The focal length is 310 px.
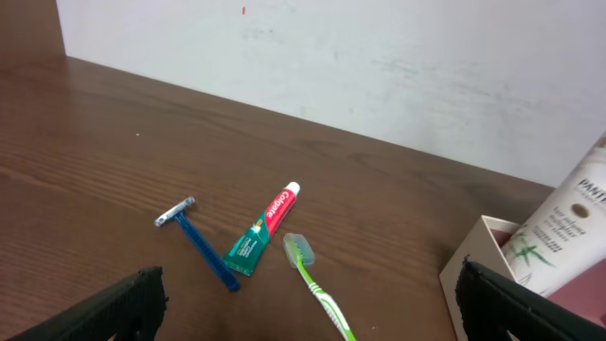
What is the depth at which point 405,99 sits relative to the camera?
1.871 ft

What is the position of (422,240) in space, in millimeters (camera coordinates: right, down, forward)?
(149, 88, 388)

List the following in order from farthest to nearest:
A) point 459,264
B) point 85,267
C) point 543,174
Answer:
point 543,174 > point 459,264 > point 85,267

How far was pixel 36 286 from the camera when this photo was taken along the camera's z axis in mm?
236

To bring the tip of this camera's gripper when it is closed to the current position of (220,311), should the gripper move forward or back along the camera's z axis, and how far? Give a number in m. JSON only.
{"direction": "forward", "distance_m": 0.157}

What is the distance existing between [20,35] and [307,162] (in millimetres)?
563

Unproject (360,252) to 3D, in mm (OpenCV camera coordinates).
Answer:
(62, 92, 346)

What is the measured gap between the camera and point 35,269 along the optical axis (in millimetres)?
247

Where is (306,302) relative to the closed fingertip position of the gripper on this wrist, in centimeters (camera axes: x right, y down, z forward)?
(0.2, 8.5, 18.2)

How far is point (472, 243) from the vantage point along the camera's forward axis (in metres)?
0.281

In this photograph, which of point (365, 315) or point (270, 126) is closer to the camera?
point (365, 315)

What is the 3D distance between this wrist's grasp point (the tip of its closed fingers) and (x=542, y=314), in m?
0.060

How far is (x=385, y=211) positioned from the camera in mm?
421

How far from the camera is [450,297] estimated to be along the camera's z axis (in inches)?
3.43

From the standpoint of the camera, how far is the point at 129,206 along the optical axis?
0.325 m

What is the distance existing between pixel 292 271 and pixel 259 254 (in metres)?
0.036

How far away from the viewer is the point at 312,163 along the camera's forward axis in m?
0.485

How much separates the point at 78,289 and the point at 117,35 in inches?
20.94

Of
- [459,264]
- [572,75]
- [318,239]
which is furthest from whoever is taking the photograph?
[572,75]

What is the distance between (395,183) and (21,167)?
0.485 metres

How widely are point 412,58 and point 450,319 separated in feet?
1.720

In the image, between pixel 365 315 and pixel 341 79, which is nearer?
pixel 365 315

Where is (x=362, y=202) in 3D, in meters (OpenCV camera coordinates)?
(0.079, 0.043, 0.428)

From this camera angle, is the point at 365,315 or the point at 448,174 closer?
the point at 365,315

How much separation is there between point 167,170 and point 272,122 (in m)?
0.235

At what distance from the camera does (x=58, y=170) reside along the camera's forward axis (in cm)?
34.7

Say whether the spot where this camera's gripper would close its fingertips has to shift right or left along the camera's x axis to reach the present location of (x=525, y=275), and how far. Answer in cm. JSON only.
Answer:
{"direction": "right", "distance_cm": 18.0}
